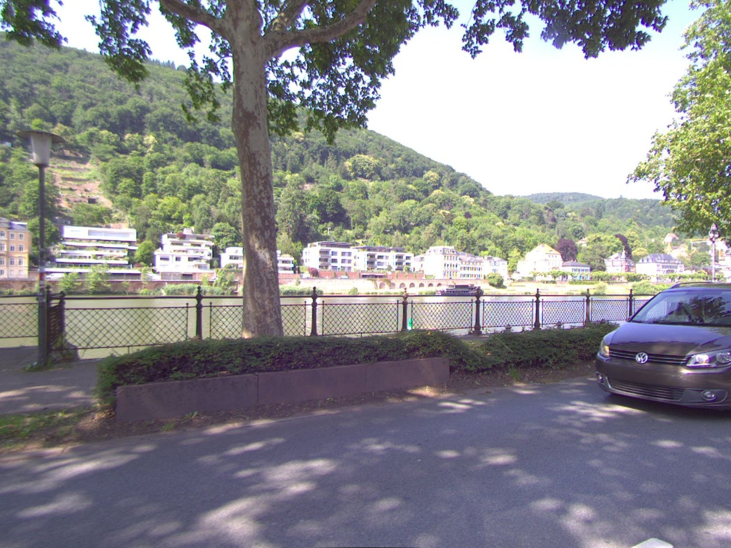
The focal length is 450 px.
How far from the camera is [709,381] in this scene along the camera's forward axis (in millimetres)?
5263

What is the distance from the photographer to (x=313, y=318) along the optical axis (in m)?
10.4

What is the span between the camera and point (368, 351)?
6.49 meters

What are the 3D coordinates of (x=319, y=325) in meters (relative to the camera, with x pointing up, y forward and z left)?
(-1.15, 10.39, 1.06)

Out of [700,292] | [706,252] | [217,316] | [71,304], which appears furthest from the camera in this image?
[706,252]

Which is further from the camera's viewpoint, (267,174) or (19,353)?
(19,353)

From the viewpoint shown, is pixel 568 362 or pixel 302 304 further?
pixel 302 304

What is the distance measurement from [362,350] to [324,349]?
1.82ft

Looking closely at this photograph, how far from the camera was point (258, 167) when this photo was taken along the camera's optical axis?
7399 mm

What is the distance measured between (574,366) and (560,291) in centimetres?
686

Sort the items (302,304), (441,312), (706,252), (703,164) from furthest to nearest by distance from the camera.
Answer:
(703,164), (706,252), (441,312), (302,304)

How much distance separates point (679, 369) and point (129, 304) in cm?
880

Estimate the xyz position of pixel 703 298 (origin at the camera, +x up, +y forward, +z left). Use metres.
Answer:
(-0.38, 7.18, -5.44)

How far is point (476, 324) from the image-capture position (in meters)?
12.7

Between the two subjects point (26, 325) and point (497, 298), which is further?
point (497, 298)

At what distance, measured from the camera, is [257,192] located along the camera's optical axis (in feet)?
24.4

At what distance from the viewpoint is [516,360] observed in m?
7.84

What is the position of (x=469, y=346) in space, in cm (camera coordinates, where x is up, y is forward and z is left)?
(-113, 724, -168)

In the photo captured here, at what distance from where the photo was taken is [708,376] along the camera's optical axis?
529 cm

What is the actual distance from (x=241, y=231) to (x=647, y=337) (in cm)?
611

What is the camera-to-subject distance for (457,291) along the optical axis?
491 inches

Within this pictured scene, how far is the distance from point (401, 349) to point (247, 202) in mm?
3358

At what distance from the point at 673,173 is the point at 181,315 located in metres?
28.1
